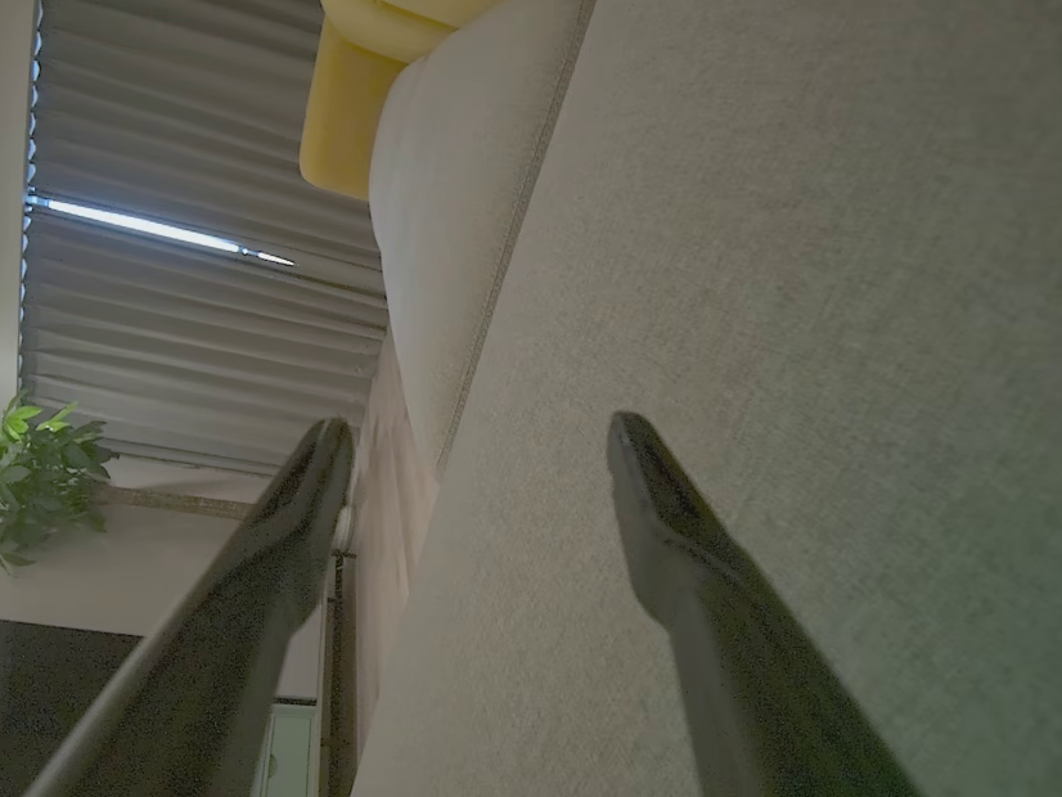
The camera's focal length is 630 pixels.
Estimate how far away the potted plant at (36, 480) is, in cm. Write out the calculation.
Physical size ≈ 66.5 cm
Edge pixels: (5, 412), (59, 530)
Apparent size = √((59 − 5)² + (530 − 412)²) = 130 px
Distance = focal length × physical size / apparent size = 630 × 66.5 / 130 = 322.3 cm
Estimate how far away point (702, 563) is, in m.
0.075
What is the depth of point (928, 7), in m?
0.139
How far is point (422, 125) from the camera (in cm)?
117.1
